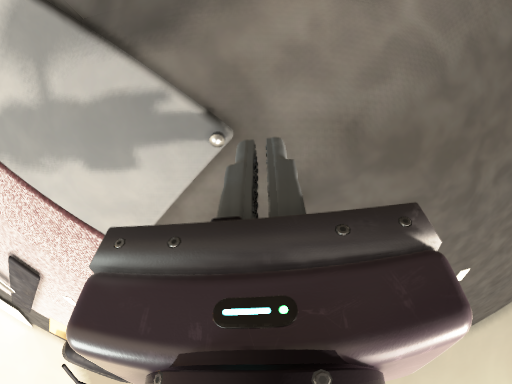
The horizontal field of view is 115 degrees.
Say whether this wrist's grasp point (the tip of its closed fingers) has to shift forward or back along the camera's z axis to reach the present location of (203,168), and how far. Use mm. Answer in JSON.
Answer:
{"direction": "forward", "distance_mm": 59}

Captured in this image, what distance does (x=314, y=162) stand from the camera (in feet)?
0.74

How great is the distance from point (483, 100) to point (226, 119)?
0.25 m

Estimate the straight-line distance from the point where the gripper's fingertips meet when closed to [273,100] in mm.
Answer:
55

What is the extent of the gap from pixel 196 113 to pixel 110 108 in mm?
75

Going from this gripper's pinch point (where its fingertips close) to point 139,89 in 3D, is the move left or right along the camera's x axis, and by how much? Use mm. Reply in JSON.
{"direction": "left", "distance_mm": 92}

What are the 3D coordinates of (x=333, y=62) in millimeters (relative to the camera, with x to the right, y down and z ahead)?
(58, -96, 168)

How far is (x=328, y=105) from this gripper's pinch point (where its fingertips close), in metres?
0.07

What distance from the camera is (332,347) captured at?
0.144 ft

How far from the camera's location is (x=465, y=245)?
12.44 inches

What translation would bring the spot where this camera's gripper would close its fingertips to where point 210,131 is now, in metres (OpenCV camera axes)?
(-0.039, -0.022, 0.032)

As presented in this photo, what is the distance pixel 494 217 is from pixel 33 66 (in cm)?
59.9

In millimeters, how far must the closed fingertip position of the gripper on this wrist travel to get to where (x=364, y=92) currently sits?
101

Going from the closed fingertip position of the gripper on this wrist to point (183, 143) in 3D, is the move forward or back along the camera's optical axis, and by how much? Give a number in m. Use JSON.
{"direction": "forward", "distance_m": 0.039}

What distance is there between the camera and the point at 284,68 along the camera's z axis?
0.17m

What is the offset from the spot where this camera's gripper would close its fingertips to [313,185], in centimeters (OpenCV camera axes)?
(5.2, 1.9, 8.2)

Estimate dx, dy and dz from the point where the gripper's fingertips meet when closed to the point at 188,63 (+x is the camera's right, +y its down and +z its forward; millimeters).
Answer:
(-54, -71, 9)

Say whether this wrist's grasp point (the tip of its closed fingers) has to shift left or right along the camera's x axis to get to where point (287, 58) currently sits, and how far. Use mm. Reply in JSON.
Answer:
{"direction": "right", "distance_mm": 19}

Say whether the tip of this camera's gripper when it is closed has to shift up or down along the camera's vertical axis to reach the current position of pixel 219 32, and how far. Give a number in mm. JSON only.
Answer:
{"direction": "up", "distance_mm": 88}

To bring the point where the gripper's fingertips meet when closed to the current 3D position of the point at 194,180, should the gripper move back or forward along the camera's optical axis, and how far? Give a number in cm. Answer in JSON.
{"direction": "forward", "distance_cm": 8.2}
